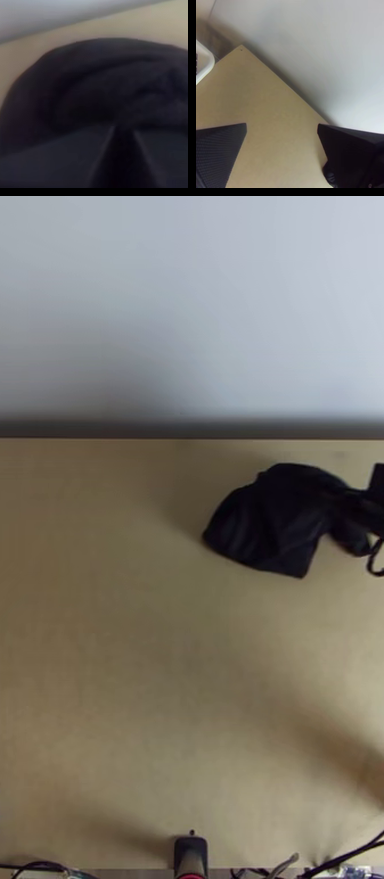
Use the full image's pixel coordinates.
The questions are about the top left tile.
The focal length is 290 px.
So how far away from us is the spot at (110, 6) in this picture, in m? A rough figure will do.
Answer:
0.48
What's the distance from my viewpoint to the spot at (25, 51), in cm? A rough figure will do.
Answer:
40
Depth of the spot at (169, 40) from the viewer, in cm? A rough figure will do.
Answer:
27
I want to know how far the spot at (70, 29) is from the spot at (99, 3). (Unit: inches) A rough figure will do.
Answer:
6
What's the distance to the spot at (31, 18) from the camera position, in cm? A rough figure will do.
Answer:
55
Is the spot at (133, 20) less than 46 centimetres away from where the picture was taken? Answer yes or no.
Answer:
Yes.
